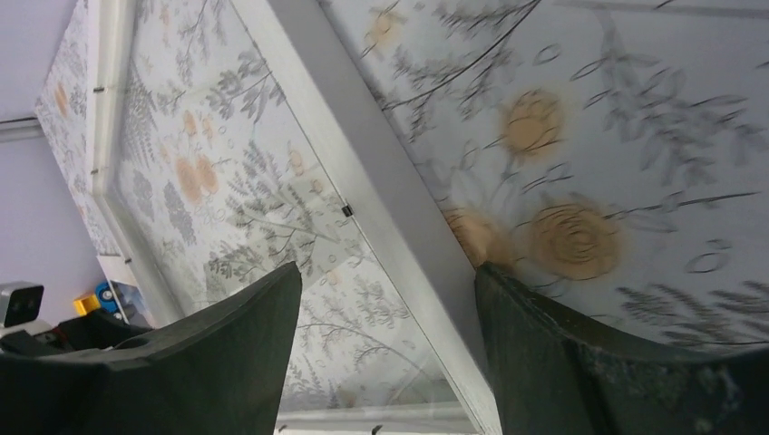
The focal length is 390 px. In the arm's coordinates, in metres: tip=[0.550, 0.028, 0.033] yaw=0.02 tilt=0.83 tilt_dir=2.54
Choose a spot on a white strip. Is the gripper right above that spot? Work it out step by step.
White strip: at (343, 121)
Spot straight below the gripper: (402, 260)
Gap right in the image ≈ -0.033 m
Gap up in the image ≈ 0.051 m
Image right, in the arm's axes = (cos(yaw), sin(yaw)) = (cos(0.02), sin(0.02)) = (1.000, 0.020)
Image up, in the arm's axes = (-sin(yaw), cos(yaw)) = (-0.020, 1.000)
Move = gap right · image right + gap up · image up = -0.033 · (1.000, 0.020) + 0.051 · (-0.020, 1.000) = (-0.034, 0.050) m
New position = tip + move = (0.550, 0.028) + (-0.034, 0.050) = (0.516, 0.078) m
Distance to move = √((-0.034)² + 0.050²) = 0.060 m
Lined up (within 0.02 m)? 0.060 ≥ 0.02, so no
